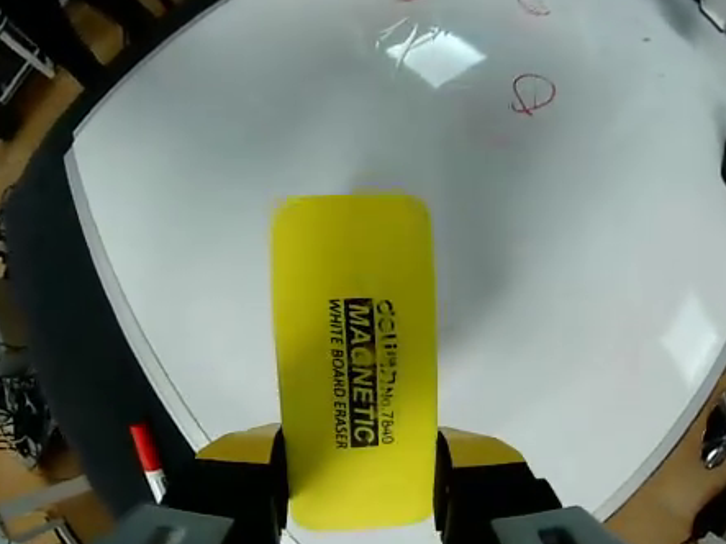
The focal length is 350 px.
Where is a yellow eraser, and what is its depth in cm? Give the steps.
Location: (354, 281)
Edges: (278, 364), (436, 359)
Size in the image = √((436 - 278)² + (364 - 359)²) = 158 px
Actual size ≈ 4.4 cm
Depth = focal length × actual size / size in the image = 350 × 4.4 / 158 = 9.7 cm
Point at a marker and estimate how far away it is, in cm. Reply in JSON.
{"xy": [143, 441], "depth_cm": 20.3}
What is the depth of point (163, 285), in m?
0.219
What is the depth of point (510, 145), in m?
0.202
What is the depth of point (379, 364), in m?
0.091
